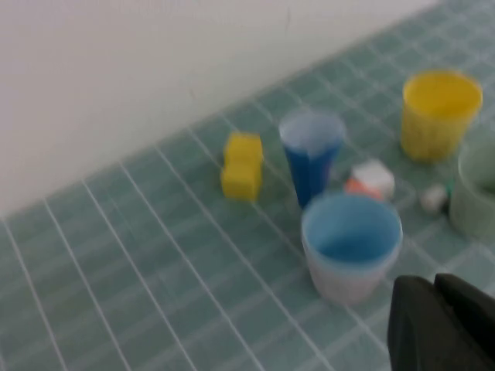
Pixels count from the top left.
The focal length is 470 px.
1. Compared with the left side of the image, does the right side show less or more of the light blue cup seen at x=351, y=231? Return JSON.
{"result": "more"}
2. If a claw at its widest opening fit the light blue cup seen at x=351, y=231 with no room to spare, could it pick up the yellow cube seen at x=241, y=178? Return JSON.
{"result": "yes"}
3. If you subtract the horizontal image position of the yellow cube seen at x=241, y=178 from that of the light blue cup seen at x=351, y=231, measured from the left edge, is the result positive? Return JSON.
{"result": "yes"}
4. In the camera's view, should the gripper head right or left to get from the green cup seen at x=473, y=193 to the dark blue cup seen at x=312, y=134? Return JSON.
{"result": "left"}
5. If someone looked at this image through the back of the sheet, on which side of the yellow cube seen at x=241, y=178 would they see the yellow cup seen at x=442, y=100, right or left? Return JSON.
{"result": "left"}
